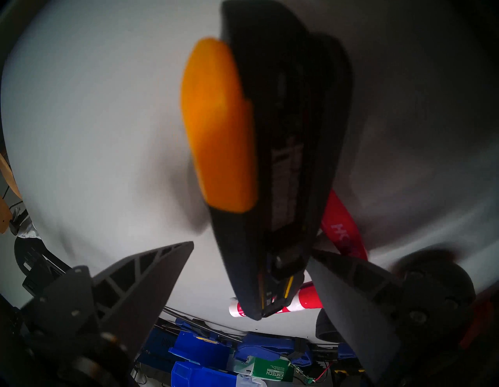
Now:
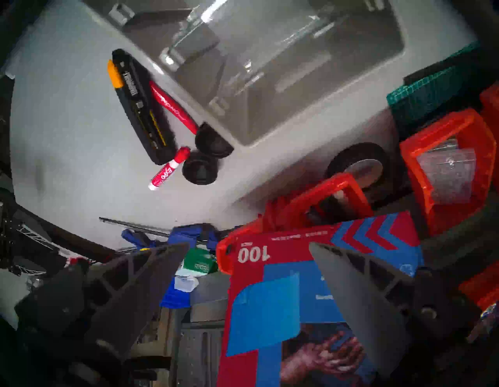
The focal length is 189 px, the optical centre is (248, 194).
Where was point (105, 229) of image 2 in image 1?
hidden
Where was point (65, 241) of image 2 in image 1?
hidden
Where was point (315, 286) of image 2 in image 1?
out of view
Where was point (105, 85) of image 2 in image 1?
[171, 147]
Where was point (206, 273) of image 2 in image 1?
[279, 380]
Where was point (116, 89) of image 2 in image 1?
[229, 210]
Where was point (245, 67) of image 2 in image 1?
out of view
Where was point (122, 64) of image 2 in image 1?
[280, 84]
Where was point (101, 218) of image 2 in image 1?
hidden
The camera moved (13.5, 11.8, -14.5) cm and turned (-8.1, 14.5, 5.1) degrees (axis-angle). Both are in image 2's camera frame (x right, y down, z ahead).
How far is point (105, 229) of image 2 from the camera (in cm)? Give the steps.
Same point in image 1: hidden, so can't triangulate
Depth by eye ≈ 50.3 cm
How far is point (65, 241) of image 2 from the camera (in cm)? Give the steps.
Same point in image 1: hidden, so can't triangulate
Depth by eye ≈ 60.9 cm
